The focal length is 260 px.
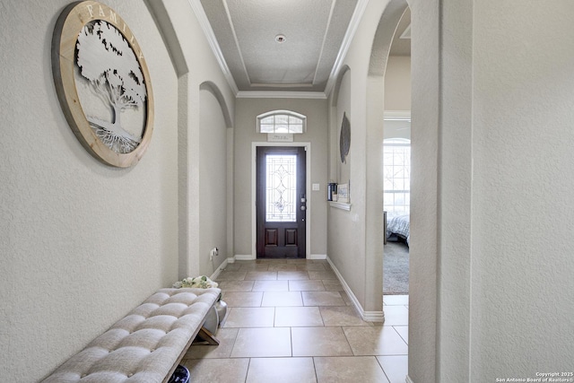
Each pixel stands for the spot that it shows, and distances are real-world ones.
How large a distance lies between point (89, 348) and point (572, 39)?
9.49 feet

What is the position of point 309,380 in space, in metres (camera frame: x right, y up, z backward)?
(0.15, -1.24, -1.73)

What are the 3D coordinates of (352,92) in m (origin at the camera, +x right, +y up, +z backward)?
(0.77, 1.17, -3.14)

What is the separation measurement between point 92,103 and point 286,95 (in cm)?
386

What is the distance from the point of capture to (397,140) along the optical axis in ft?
24.4

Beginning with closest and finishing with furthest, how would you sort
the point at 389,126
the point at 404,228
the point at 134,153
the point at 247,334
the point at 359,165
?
the point at 134,153 < the point at 247,334 < the point at 359,165 < the point at 404,228 < the point at 389,126

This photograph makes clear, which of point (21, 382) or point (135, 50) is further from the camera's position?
point (135, 50)

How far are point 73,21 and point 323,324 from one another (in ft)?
8.90

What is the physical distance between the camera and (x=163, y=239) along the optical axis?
2176mm

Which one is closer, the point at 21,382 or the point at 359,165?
the point at 21,382

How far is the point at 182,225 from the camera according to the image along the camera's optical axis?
2459 mm

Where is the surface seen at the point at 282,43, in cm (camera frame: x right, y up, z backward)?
(-6, 187, -335)

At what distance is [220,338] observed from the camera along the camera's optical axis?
222 centimetres

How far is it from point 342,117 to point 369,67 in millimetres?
1394

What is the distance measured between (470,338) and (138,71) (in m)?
2.47

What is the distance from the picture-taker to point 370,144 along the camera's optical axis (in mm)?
2529

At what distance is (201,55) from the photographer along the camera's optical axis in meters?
2.85

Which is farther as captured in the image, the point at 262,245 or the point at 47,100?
the point at 262,245

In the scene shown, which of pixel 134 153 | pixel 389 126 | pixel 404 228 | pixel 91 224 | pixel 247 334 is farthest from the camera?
pixel 389 126

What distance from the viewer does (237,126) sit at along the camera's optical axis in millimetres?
4867

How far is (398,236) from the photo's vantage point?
6.26 metres

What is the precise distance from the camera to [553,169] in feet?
4.48

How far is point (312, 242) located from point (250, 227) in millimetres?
1186
